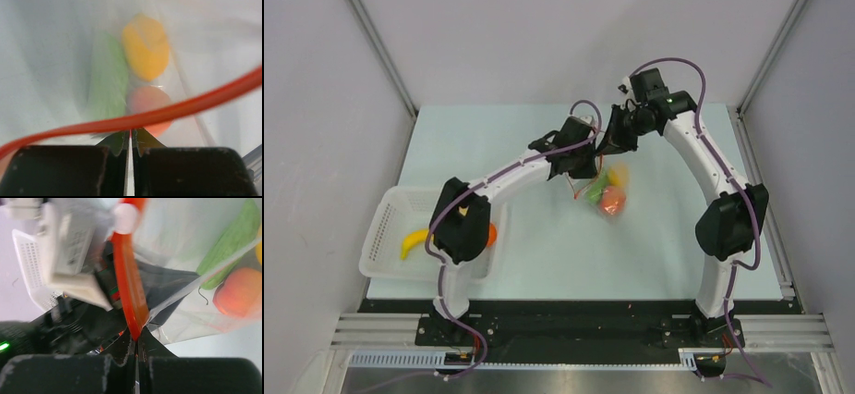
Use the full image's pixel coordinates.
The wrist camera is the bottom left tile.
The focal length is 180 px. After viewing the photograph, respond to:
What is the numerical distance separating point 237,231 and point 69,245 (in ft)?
0.852

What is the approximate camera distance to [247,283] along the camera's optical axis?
0.894ft

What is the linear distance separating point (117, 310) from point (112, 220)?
8.0cm

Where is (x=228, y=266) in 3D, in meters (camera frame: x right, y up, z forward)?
(0.162, 0.050, 0.286)

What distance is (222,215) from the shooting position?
0.886 feet

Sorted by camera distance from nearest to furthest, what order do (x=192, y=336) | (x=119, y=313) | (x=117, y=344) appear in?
1. (x=117, y=344)
2. (x=119, y=313)
3. (x=192, y=336)

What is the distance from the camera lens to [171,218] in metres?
0.328

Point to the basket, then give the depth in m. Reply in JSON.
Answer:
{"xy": [29, 264], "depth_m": 0.628}

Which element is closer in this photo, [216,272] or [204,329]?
[216,272]

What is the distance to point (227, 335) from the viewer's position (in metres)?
0.340

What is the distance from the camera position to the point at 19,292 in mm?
722

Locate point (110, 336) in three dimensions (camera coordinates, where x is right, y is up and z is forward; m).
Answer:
(-0.021, -0.039, 0.171)

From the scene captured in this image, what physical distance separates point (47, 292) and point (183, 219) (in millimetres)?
588

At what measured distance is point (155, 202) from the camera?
33.2cm

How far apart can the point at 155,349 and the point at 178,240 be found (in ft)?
0.974

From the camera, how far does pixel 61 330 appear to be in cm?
16.8

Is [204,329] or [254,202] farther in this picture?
[204,329]

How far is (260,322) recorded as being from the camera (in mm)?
291
